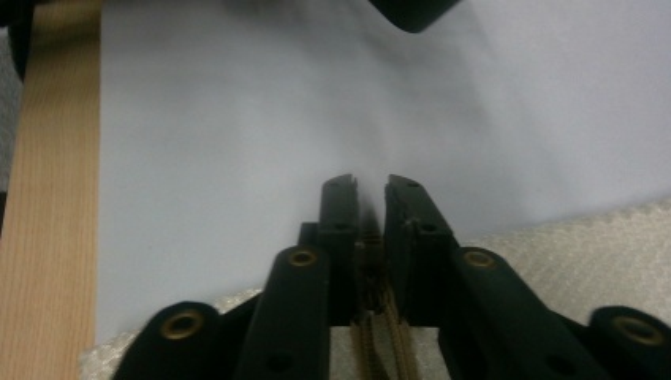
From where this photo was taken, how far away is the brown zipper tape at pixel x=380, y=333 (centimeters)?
About 8.5 centimeters.
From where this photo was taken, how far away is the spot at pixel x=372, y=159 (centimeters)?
Estimated at 12.7 centimeters.
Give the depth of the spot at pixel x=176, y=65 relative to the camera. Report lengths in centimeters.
14.8 centimeters, roughly.
